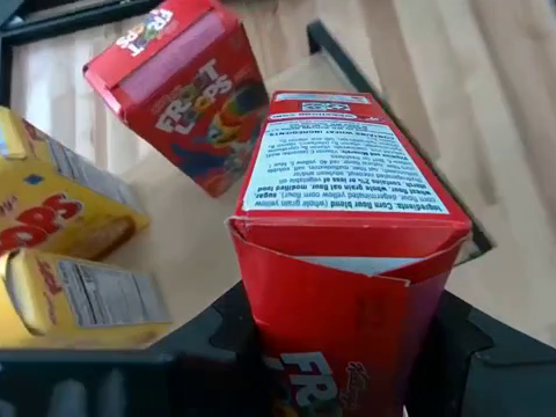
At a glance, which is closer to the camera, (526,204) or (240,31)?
(240,31)

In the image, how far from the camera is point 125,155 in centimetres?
49.0

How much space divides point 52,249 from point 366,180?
0.238 meters

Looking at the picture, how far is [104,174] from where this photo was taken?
0.848ft

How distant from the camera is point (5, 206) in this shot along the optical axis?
0.630ft

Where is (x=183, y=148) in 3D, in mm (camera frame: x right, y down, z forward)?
(-54, -35, 221)

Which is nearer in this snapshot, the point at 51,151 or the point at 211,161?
the point at 51,151

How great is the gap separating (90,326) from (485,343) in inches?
7.10

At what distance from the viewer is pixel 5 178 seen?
0.589 feet

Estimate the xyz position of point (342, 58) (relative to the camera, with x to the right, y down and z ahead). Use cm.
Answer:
(4.8, -11.2, 27.8)

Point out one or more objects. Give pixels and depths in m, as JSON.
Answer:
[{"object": "small red cardboard cereal box", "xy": [346, 220], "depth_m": 0.056}]

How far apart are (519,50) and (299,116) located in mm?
475

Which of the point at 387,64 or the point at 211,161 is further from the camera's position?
the point at 387,64

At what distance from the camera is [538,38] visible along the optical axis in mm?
436

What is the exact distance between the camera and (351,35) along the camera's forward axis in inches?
19.02

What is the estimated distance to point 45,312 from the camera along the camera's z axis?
0.528 feet

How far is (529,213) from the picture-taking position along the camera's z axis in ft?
1.262

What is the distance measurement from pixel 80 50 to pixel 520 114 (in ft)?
1.946
